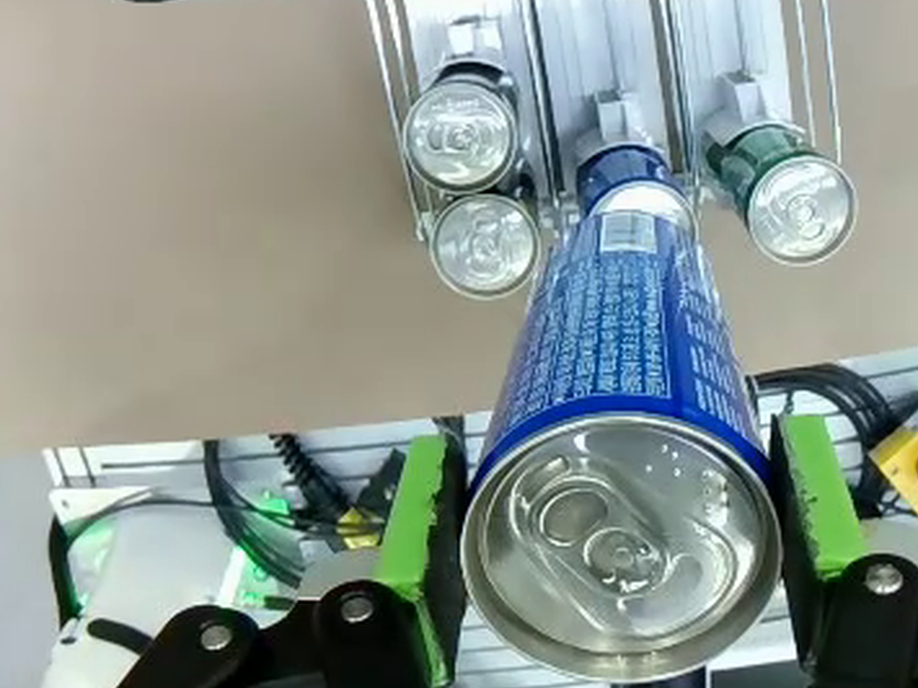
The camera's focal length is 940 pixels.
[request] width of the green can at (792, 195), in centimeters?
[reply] My estimate is 4.6 centimeters.
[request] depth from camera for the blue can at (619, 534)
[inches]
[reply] 5.2 inches or so.
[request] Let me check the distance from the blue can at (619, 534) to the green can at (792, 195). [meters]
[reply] About 0.305 meters, straight-line.
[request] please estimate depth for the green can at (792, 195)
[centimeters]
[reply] 41.3 centimeters.
